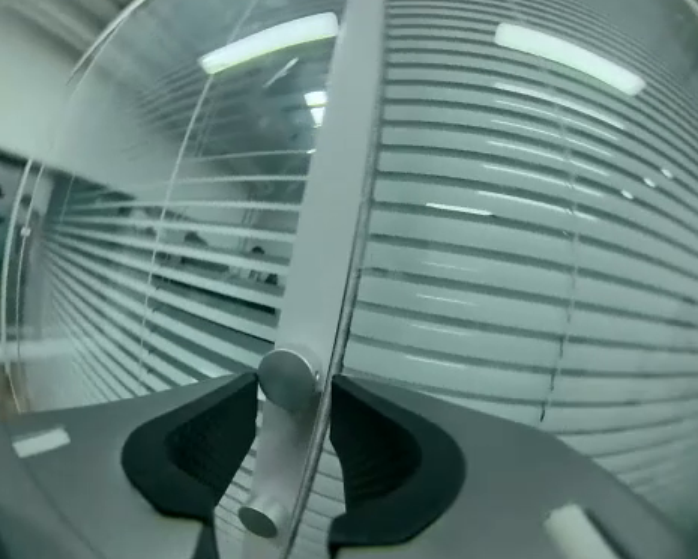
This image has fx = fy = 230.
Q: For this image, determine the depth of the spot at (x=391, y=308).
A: 15.1 centimeters from the camera.
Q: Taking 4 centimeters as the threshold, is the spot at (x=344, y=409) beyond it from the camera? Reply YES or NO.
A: YES
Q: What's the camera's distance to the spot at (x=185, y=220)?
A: It's 17.9 centimeters away.
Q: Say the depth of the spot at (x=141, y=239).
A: Looks like 18.8 centimeters.
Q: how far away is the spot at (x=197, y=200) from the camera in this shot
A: I'd say 17.7 centimeters.
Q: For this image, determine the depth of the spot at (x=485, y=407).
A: Approximately 13.7 centimeters.
